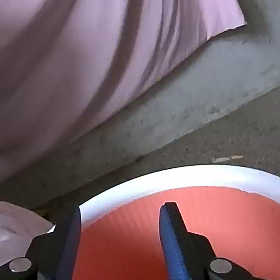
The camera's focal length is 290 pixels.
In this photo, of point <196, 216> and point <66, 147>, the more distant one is point <66, 147>.
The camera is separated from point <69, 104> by 1037 millimetres.
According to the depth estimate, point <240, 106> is 1399 millimetres from the camera.
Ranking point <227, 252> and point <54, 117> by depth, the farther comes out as point <54, 117>.
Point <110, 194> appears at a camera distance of 317 millimetres.
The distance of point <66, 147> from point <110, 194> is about 869 millimetres.
